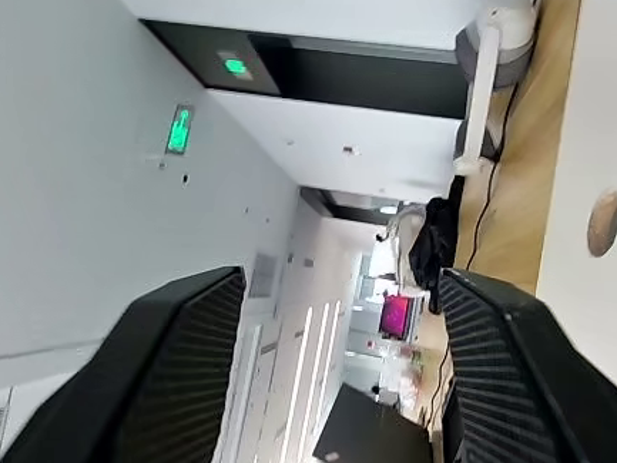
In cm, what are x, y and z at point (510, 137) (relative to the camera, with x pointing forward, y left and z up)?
(64.1, -30.9, 14.4)

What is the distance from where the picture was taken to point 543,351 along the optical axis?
62 mm

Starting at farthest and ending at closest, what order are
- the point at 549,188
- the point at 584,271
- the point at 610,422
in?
1. the point at 549,188
2. the point at 584,271
3. the point at 610,422

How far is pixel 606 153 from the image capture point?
30.0 centimetres

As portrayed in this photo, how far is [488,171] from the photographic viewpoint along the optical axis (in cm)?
78.0

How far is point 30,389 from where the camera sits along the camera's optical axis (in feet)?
6.617

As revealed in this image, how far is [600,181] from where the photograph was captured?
0.979ft

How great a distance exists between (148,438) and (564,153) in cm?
42.3

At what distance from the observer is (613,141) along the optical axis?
29.3 cm

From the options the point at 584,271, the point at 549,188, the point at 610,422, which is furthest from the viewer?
the point at 549,188

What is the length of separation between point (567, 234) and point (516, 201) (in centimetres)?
21.5

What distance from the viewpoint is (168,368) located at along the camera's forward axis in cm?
7.0

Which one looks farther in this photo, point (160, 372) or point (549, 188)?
point (549, 188)

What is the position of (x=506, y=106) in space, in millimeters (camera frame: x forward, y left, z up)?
(700, -329, 208)

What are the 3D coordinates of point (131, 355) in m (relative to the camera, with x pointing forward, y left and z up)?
(0.068, 0.027, -0.019)

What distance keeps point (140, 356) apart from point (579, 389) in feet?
0.213

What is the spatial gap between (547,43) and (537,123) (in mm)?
111

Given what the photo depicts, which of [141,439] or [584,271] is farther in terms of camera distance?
[584,271]

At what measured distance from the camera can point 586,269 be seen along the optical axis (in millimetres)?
292

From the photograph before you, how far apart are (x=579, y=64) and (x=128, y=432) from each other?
0.471 meters

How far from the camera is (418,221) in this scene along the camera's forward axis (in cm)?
157.8
